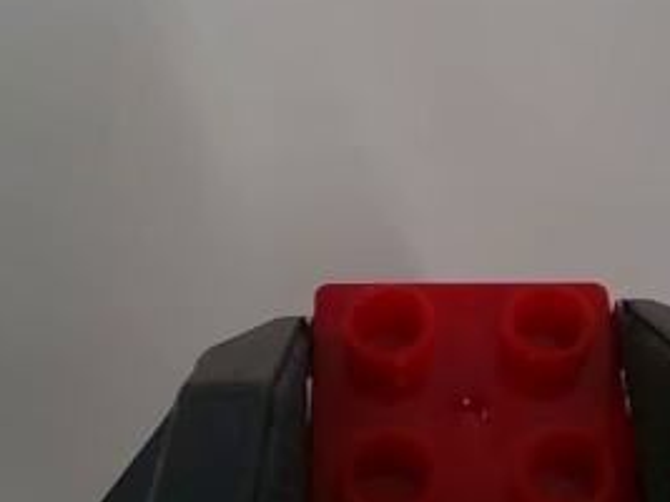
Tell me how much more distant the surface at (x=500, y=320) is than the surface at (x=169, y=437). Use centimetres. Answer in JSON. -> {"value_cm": 2.2}
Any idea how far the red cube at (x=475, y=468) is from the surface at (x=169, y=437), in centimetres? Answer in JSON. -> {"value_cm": 2.9}
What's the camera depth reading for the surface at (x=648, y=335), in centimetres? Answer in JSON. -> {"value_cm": 8.4}
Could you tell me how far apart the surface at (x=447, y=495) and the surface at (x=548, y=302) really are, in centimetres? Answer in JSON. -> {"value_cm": 2.1}
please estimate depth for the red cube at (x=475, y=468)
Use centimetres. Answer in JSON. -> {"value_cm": 8.7}
